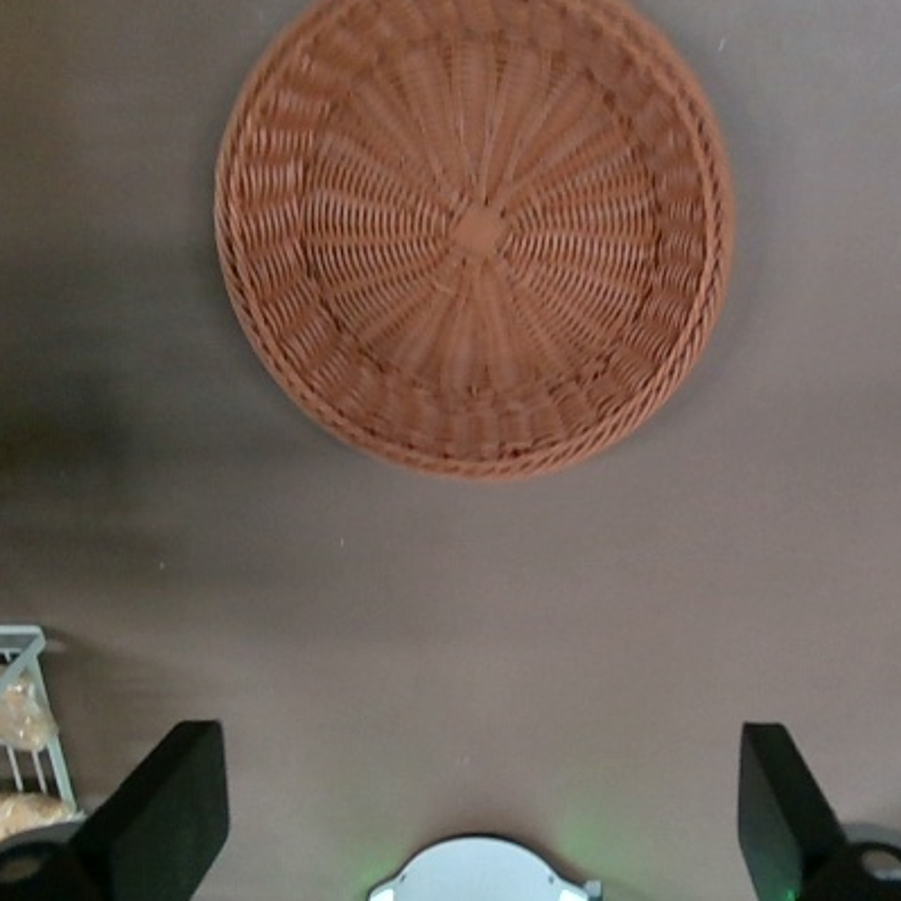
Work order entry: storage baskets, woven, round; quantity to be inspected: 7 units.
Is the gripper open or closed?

The gripper is open.

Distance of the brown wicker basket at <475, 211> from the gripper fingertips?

42.1 centimeters

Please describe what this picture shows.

The picture shows a round, reddish-brown wicker basket on a plain greyish-brown surface, with dark gripper fingers at the lower corners and part of a pale slatted container holding wrapped items at the left edge.

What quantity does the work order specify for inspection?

The work order specifies 7 units for inspection.

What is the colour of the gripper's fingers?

Black

